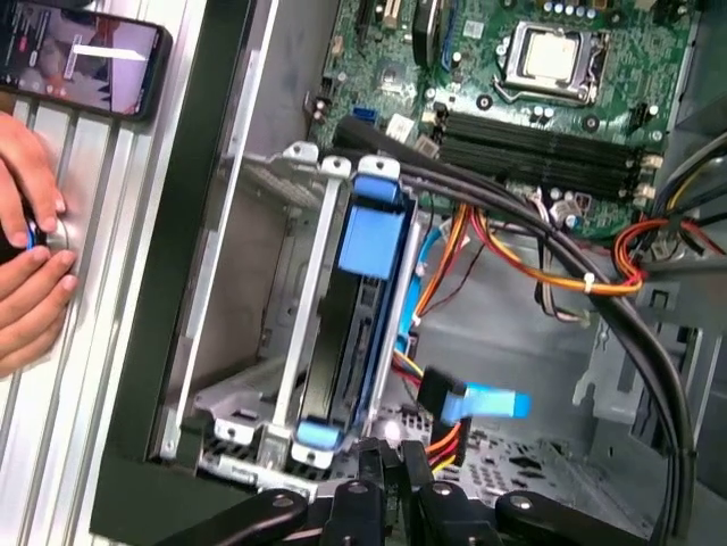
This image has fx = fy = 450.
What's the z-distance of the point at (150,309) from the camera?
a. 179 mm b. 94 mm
a
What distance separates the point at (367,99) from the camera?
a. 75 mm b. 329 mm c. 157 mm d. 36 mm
b
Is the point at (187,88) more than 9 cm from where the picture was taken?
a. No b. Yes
b
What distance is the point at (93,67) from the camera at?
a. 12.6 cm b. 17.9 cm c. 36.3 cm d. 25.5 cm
c
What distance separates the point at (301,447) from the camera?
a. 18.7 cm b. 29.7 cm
a
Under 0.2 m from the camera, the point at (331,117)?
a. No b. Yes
a
